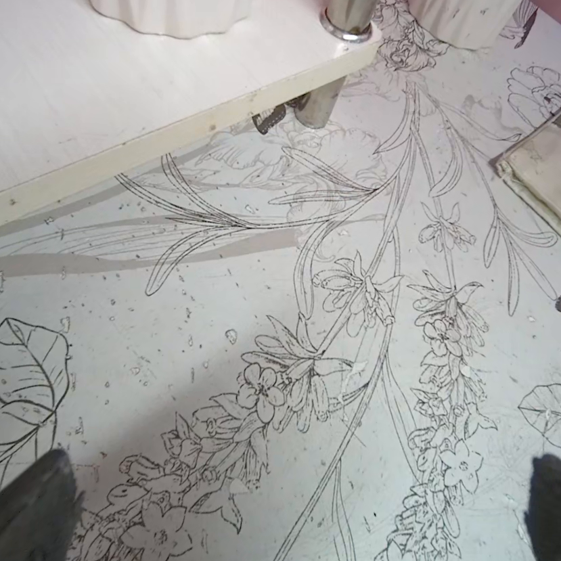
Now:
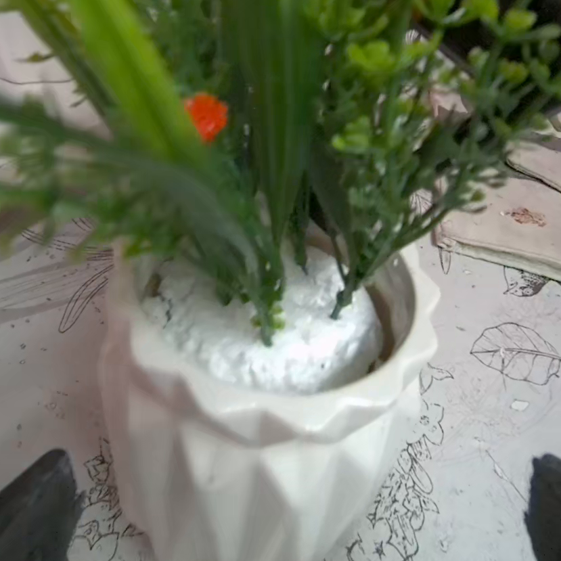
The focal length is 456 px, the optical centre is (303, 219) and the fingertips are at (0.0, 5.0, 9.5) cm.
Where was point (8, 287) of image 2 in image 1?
[102, 235]
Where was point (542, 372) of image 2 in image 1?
out of view
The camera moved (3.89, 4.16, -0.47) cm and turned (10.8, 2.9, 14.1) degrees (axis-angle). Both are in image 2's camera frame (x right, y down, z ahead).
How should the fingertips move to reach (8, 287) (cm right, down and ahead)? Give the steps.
In image 1: (102, 235)
Lens distortion: small
Corrected for the turn = (102, 235) rotated by (-10.8, -2.9, -14.1) degrees = (88, 378)
Parallax in y = 378 - 287 = 91 px
Pixels from centre = 378 - 219 = 159 px
Depth = (focal length * move down - pixels from centre * move ahead) / parallax = (456 * 4.16 - 159 * (-0.47)) / 91 = (1896.96 - (-74.73)) / 91 = 1971.69 / 91 = 21.7 cm
Right of the camera: about -14.0 cm
Down from the camera: about 3.0 cm
From the fingertips = (right, down, depth) - fingertips = (-14.0, 3.0, 21.7) - (0.0, 5.0, 9.5) = (-14.0, -2.0, 12.2) cm
Between the fingers? no
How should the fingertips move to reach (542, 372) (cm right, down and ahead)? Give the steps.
In image 1: out of view, so can't triangulate
Estimated depth: about 21.9 cm
Right of the camera: about 11.5 cm
Down from the camera: about 6.9 cm
From the fingertips = (right, down, depth) - fingertips = (11.5, 6.9, 21.9) - (0.0, 5.0, 9.5) = (11.5, 1.9, 12.4) cm
Between the fingers? no
